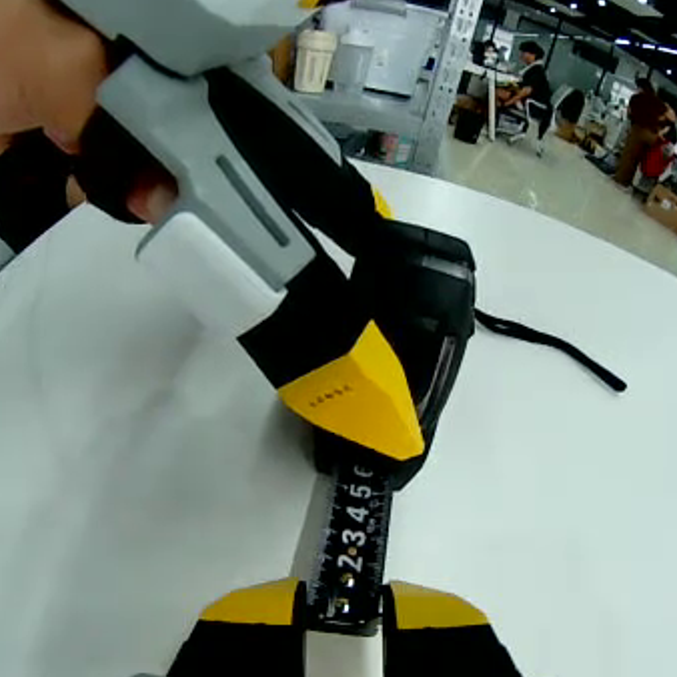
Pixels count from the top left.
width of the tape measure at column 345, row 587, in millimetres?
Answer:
20 millimeters
